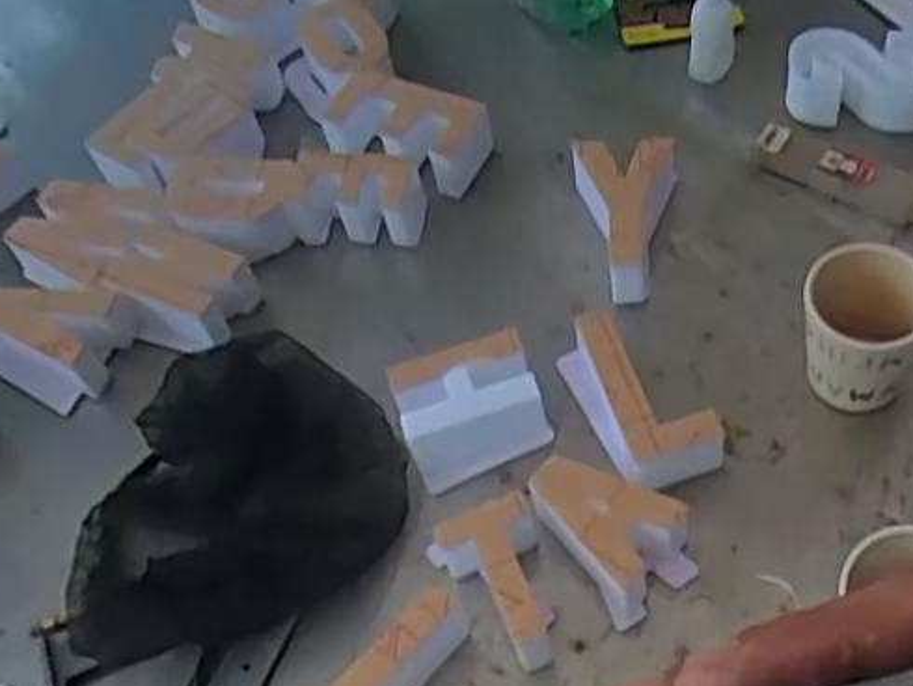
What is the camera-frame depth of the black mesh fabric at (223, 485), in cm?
69.0
